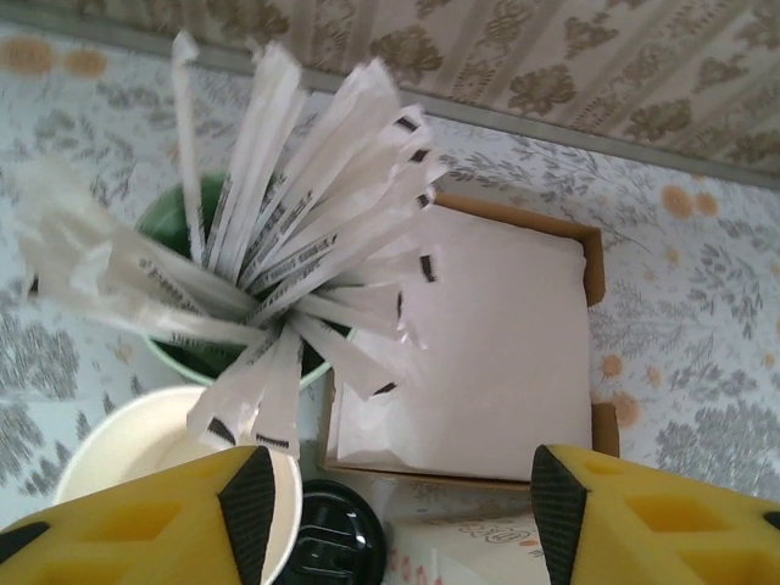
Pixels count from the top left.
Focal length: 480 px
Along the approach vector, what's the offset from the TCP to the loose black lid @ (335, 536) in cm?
14.1 centimeters

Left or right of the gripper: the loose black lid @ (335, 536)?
left

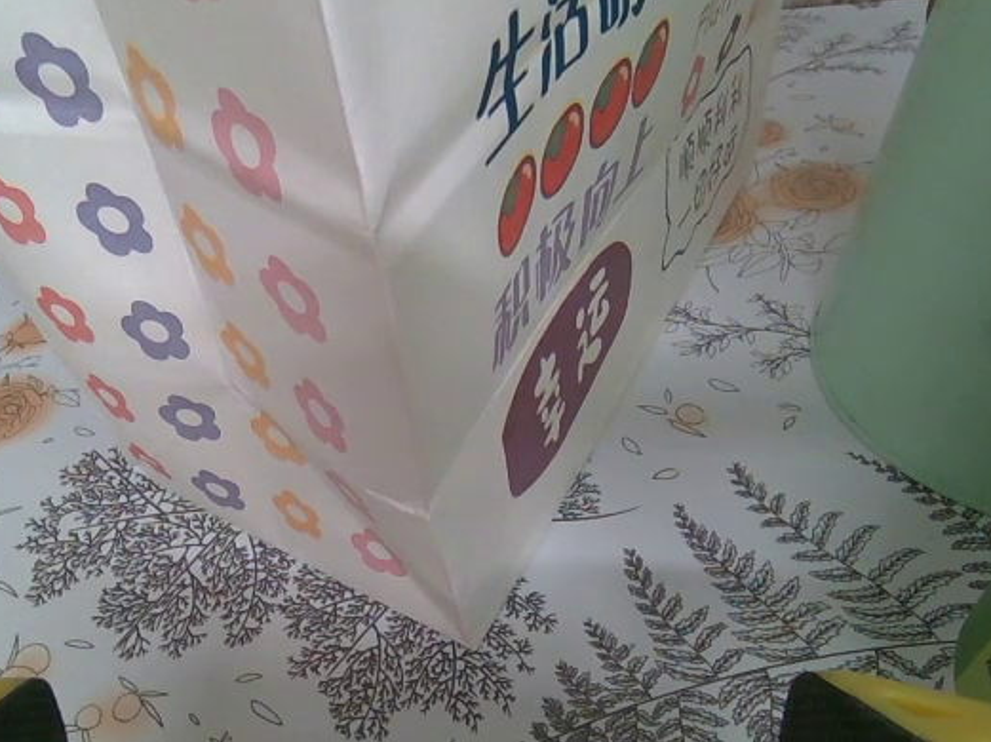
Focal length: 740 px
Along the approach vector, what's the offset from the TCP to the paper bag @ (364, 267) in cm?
1.9 centimeters

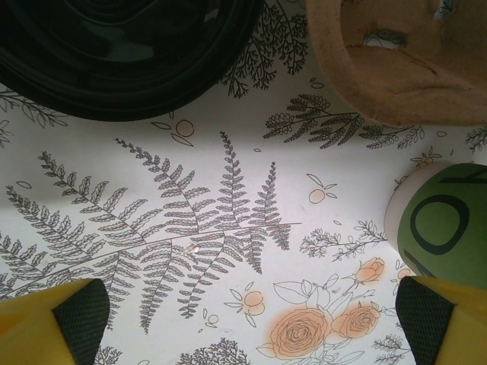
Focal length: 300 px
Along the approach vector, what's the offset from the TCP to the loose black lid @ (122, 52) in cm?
3.9 centimeters

